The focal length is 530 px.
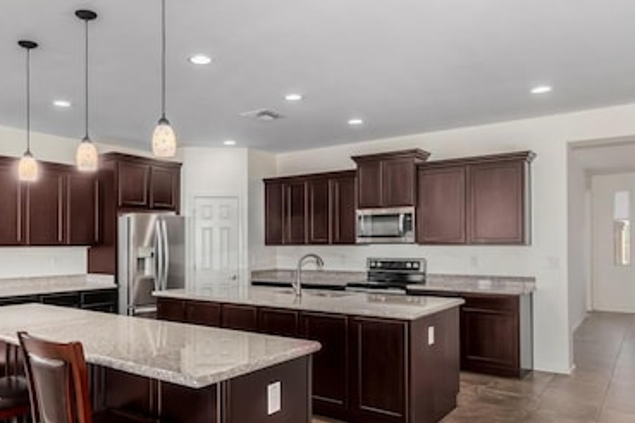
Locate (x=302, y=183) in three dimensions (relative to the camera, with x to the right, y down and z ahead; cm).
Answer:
(-25, -38, 734)

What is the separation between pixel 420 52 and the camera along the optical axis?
12.5ft

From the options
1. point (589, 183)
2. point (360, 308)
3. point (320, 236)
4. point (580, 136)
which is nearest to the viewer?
point (360, 308)

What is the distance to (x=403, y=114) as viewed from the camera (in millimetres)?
5683

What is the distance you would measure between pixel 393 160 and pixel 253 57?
9.90 ft

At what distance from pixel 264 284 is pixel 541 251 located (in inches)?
135

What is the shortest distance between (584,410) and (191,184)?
5118 mm

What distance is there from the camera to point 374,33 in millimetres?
3449

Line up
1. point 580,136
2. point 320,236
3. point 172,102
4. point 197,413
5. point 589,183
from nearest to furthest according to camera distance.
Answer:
point 197,413, point 172,102, point 580,136, point 320,236, point 589,183

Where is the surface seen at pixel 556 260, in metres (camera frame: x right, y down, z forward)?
(2.49, 0.54, 5.92)

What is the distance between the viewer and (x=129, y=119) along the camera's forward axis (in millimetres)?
5399

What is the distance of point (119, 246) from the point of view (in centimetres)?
605

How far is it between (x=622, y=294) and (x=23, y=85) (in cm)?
1072

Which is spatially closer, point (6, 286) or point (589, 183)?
point (6, 286)

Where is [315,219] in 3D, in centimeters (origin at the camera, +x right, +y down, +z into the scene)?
(-6, 12, 720)

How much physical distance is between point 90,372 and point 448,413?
2940mm

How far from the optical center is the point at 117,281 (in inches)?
237

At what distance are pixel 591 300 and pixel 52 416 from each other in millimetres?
10884

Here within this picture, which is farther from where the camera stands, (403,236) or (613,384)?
(403,236)

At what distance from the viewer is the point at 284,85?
4.48m

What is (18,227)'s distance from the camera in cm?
529

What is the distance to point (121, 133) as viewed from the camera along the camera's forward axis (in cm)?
605
